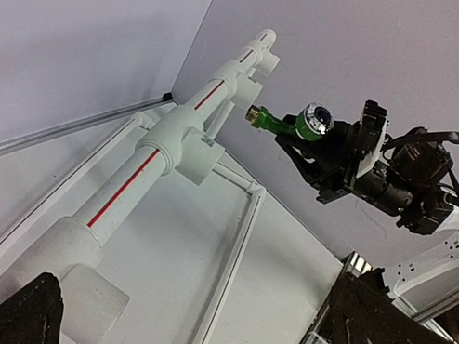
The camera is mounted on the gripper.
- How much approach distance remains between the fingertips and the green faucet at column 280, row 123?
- It's 0.277 m.
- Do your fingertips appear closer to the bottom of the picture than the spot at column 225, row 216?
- Yes.
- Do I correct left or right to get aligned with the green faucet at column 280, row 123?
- Going by the photo, right.
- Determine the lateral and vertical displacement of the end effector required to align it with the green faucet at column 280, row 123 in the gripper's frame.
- Shift 0.095 m to the right and 0.063 m down.
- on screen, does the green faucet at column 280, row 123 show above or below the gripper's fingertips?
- In the picture, the green faucet at column 280, row 123 is above the gripper's fingertips.
